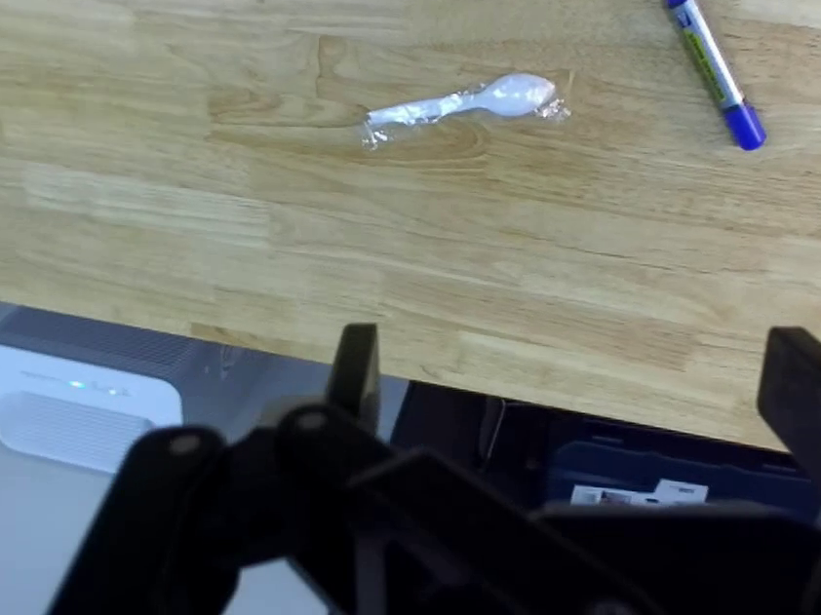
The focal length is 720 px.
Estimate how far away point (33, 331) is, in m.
1.27
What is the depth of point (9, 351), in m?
1.23
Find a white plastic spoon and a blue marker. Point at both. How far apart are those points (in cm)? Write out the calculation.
White plastic spoon: at (517, 95), depth ≈ 53.9 cm
Blue marker: at (742, 121), depth ≈ 51.3 cm
Gap in the image plane ≈ 16.0 cm
Depth gap = 53.9 - 51.3 = 2.6 cm
Straight-line distance = √(gap in the image plane² + depth gap²) = √(16.0² + 2.6²) = 16.2 cm
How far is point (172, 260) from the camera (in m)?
0.69
